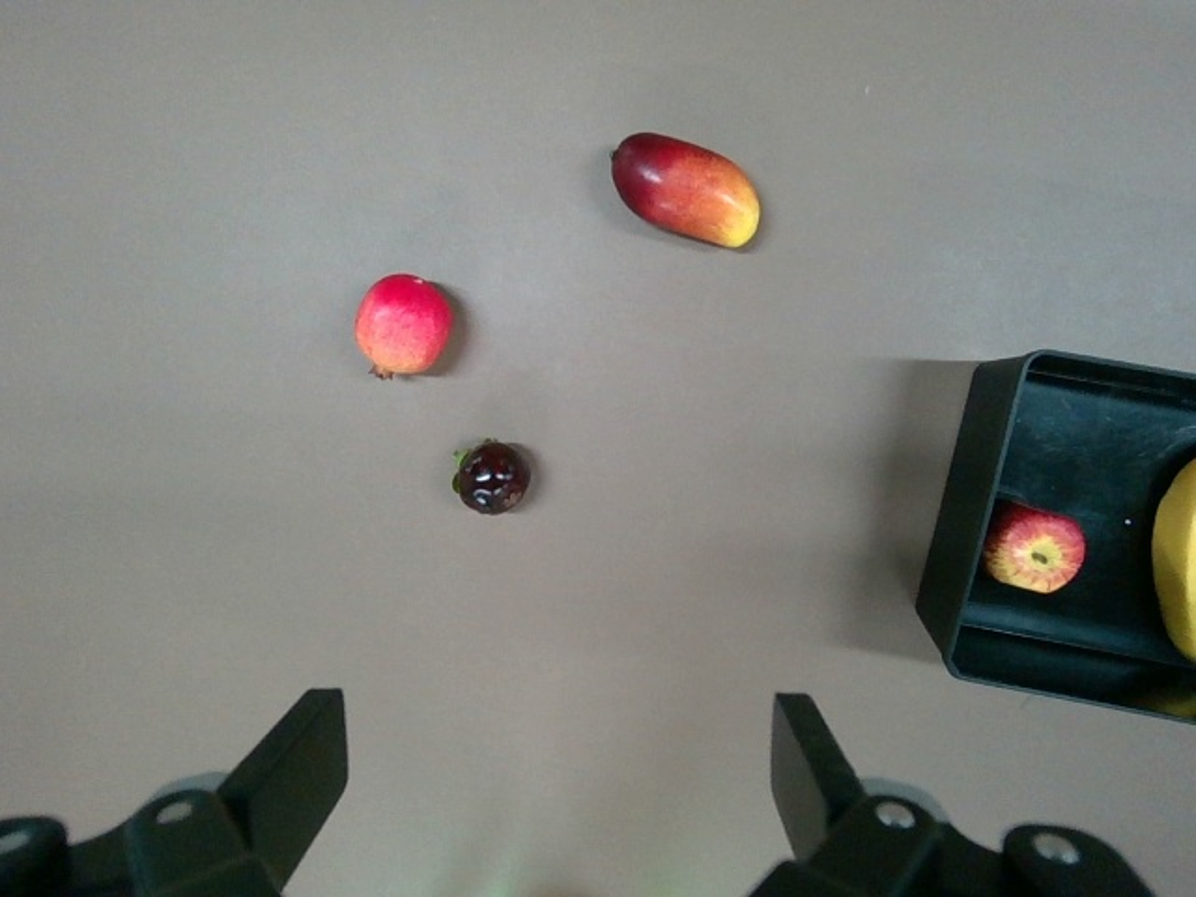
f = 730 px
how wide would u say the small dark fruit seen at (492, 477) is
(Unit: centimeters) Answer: Something like 6.0 cm.
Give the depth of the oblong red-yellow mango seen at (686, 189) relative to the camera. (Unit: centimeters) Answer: Around 53.7 cm.
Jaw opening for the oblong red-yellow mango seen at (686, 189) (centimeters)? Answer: 6.4 cm, roughly.
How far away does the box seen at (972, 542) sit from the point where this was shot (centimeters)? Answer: 51.5 cm, roughly.
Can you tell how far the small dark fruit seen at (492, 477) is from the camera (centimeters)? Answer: Estimated at 58.9 cm.
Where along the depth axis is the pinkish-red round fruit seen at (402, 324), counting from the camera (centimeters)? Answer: About 56.3 cm from the camera.
